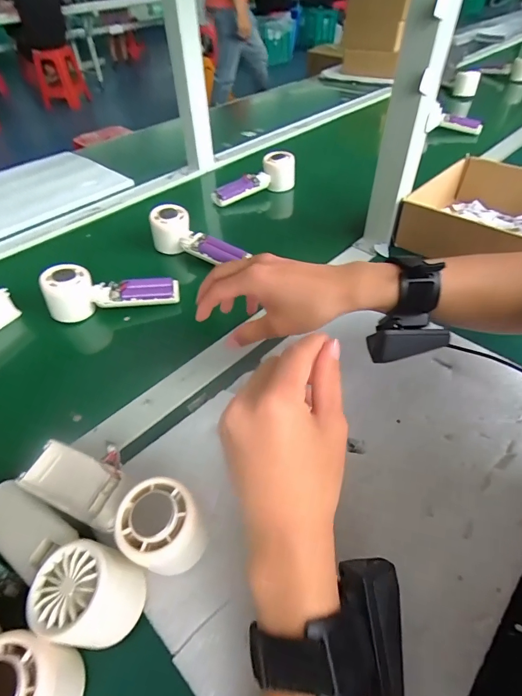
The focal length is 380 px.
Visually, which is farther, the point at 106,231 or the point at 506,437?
the point at 106,231

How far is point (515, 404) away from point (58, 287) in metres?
0.519

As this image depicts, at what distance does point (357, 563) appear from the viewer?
0.242 meters

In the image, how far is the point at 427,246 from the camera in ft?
1.770

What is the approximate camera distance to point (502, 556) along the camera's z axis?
0.284 meters

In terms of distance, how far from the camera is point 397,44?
1.208m

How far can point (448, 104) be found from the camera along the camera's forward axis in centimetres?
112.8

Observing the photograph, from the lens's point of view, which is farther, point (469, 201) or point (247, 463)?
point (469, 201)

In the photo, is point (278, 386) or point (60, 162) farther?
point (60, 162)

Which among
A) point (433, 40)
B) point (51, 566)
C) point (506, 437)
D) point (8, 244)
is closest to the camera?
point (51, 566)

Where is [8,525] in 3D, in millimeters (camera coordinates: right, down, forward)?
(-199, 141, 292)

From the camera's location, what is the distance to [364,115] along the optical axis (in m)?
1.113

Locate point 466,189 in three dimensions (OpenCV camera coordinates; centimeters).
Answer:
(32.9, -25.4, 62.3)

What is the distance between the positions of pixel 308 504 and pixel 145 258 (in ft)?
1.731

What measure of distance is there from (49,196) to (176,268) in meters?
0.349

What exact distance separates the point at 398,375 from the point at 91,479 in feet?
1.025

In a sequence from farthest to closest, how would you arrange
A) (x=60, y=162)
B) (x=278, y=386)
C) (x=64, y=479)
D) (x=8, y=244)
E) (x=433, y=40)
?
(x=60, y=162)
(x=8, y=244)
(x=433, y=40)
(x=64, y=479)
(x=278, y=386)

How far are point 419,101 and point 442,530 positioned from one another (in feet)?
1.507

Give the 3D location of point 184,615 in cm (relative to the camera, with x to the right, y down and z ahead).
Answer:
(-5.3, 18.7, 26.0)

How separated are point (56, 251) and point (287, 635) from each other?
0.656m

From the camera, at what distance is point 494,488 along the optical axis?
0.317 m

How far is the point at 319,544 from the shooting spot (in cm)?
19.8

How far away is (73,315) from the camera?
0.485 meters
